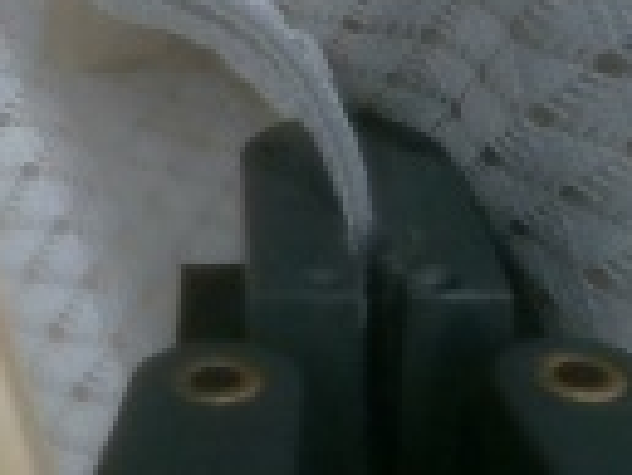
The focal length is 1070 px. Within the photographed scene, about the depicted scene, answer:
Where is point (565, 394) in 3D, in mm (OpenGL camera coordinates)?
(16, -10, -71)

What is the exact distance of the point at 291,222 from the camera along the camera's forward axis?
88mm

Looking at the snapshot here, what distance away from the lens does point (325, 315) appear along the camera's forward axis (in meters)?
0.080

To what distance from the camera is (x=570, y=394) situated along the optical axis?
7.1cm

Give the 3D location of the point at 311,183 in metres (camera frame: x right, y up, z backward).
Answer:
(-0.001, 0.005, -0.094)

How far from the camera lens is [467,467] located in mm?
80

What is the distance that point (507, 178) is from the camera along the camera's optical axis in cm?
9.0

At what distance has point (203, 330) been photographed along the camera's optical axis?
0.085m

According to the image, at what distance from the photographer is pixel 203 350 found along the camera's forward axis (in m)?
0.075

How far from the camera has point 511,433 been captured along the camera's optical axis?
0.069 metres

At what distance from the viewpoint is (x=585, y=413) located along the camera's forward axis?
0.069 m
